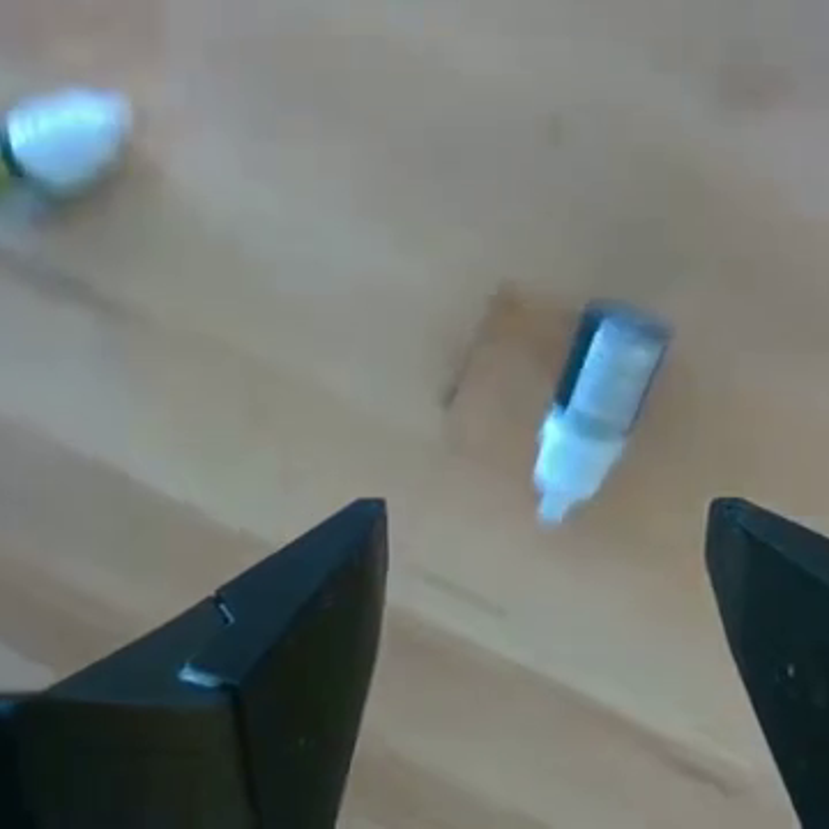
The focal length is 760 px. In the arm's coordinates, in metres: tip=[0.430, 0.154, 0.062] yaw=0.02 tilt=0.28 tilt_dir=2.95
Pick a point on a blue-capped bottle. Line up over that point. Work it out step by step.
Blue-capped bottle: at (592, 404)
Spot straight below the gripper: (610, 432)
Error right in the image ≈ -0.004 m
Error up in the image ≈ 0.006 m
Image right, in the arm's axes = (cos(yaw), sin(yaw)) = (cos(0.02), sin(0.02)) = (1.000, 0.020)
Image up, in the arm's axes = (-sin(yaw), cos(yaw)) = (-0.020, 1.000)
Move = error right × image right + error up × image up = -0.004 × (1.000, 0.020) + 0.006 × (-0.020, 1.000) = (-0.004, 0.006) m
Goal = tip + move = (0.430, 0.154) + (-0.004, 0.006) = (0.426, 0.160) m
Length of the move = √((-0.004)² + 0.006²) = 0.007 m
Already lined up (within 0.02 m)? 0.007 < 0.02, so yes
